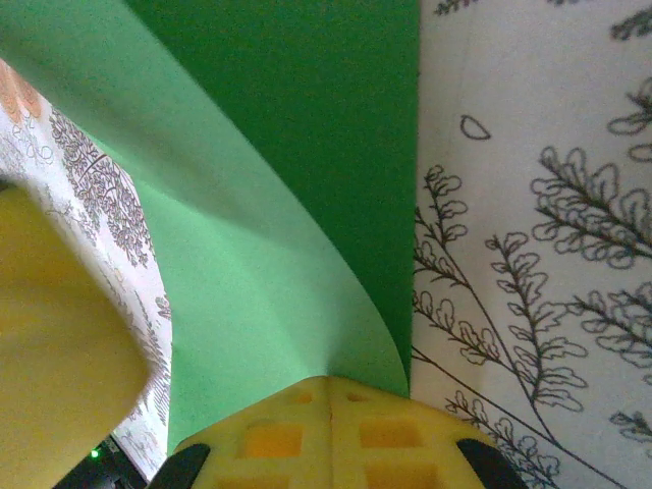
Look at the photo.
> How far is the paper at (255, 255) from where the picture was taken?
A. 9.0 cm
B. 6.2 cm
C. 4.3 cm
A
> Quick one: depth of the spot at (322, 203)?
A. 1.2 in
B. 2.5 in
B
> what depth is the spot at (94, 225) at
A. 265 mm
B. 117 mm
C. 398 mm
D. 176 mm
D
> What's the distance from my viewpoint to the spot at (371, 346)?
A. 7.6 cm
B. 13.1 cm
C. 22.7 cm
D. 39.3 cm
A
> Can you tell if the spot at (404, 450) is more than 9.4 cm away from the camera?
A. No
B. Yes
A
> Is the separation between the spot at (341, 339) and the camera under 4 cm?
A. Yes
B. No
B
